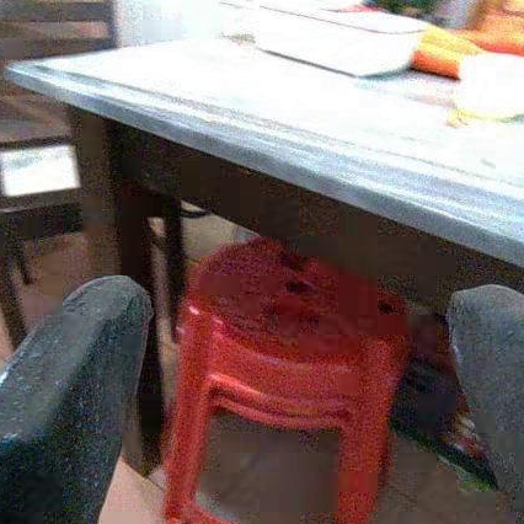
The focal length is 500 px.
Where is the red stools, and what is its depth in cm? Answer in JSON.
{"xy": [285, 369], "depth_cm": 56.9}
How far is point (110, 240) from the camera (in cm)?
61.6
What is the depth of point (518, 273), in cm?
31.4
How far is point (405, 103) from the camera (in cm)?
48.3
